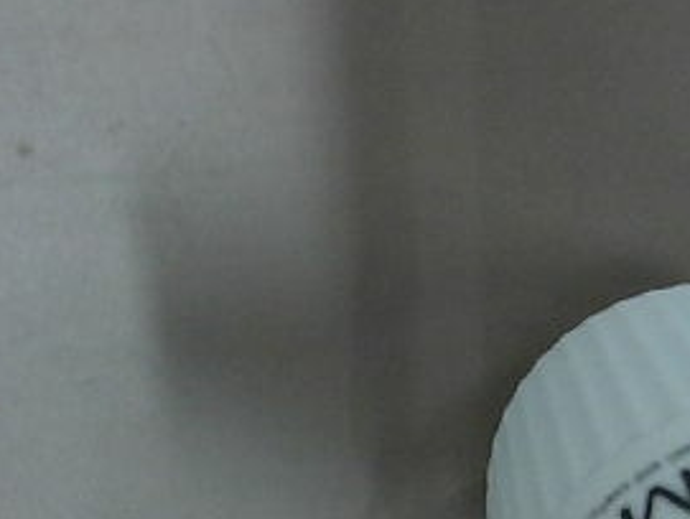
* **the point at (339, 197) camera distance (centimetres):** 20.2
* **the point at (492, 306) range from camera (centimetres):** 20.9
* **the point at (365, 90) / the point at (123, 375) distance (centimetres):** 6.4
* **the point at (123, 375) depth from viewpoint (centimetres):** 20.6
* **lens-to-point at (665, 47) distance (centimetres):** 20.1
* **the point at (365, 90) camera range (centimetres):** 19.8
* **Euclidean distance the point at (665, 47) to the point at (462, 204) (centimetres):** 4.4
